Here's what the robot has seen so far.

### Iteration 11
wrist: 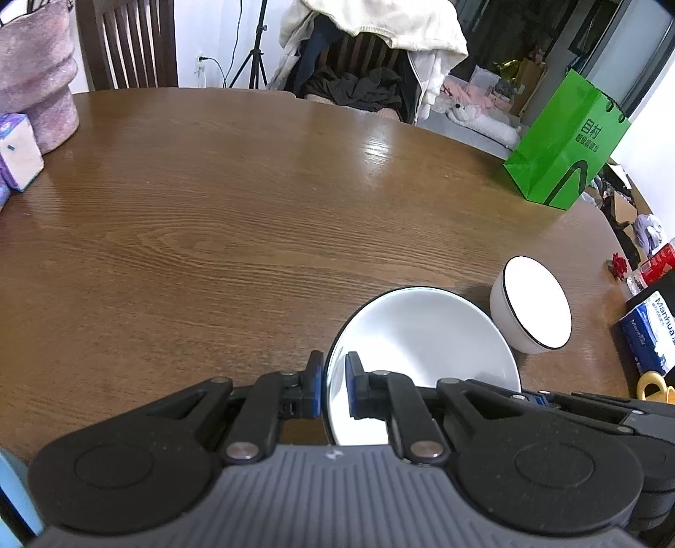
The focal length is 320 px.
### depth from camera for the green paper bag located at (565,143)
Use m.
0.403

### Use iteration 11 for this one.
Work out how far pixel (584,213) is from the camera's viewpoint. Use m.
0.596


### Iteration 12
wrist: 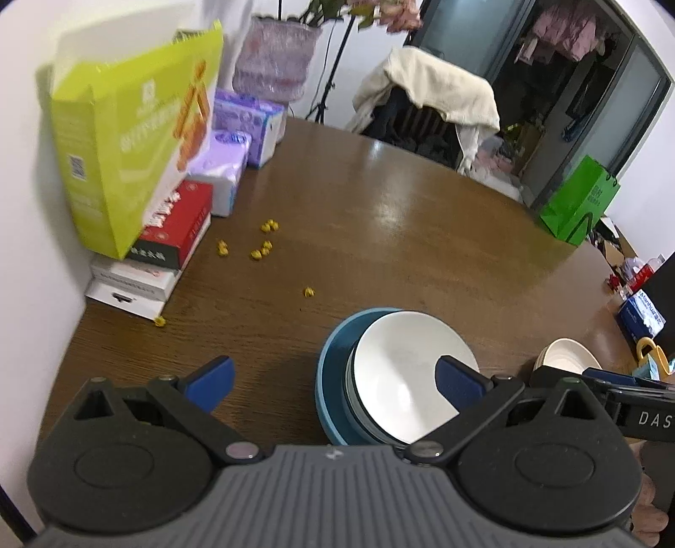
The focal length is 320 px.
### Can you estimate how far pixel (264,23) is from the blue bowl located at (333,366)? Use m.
0.497

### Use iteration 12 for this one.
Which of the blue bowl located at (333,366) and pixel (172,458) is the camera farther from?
blue bowl located at (333,366)

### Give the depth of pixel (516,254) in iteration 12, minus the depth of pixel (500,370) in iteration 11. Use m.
0.434

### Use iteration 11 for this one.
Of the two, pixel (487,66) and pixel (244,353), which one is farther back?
pixel (487,66)

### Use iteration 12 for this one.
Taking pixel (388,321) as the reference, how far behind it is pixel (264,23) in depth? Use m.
0.110

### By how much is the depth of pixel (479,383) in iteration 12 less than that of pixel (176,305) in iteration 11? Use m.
0.161

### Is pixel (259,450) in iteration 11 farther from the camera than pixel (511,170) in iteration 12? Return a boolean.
False

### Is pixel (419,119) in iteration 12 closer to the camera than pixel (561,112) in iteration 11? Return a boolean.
False

